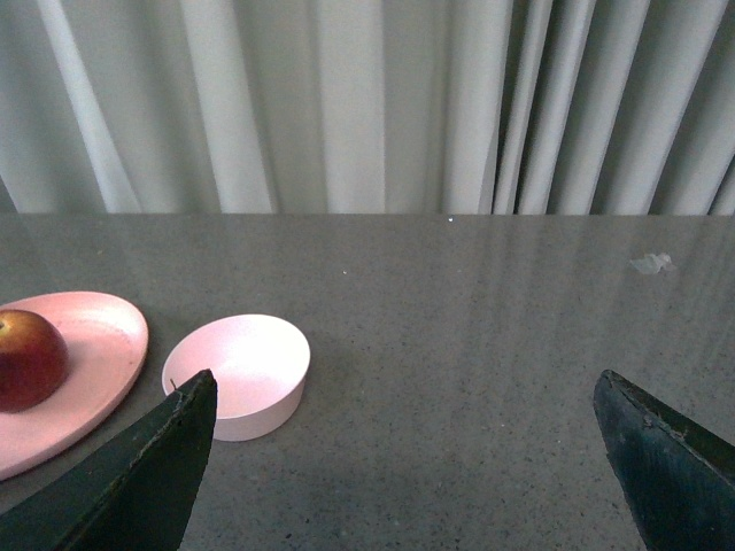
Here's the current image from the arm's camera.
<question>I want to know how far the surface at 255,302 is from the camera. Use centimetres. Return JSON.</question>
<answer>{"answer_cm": 52.3}</answer>
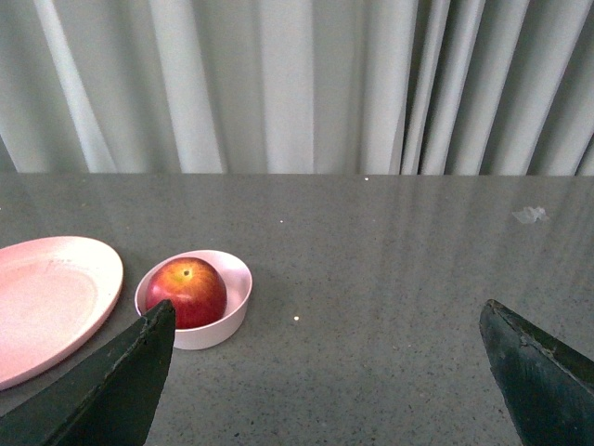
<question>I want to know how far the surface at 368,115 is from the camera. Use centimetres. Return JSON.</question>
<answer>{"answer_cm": 66.1}</answer>
